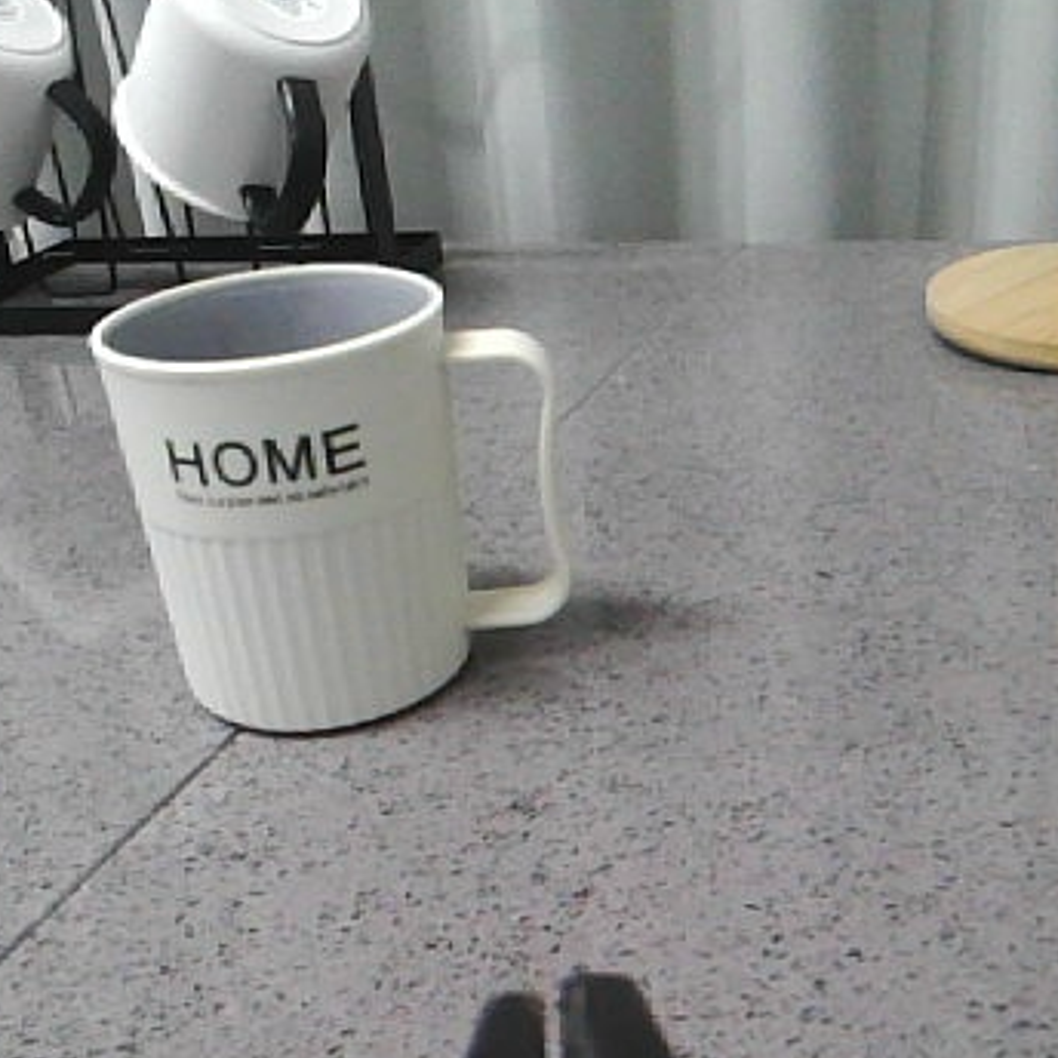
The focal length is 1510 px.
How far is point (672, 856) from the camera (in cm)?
31.8
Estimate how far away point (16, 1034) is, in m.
0.288
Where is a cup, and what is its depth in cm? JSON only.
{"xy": [275, 395], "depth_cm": 32.5}
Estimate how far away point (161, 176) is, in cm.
62.9
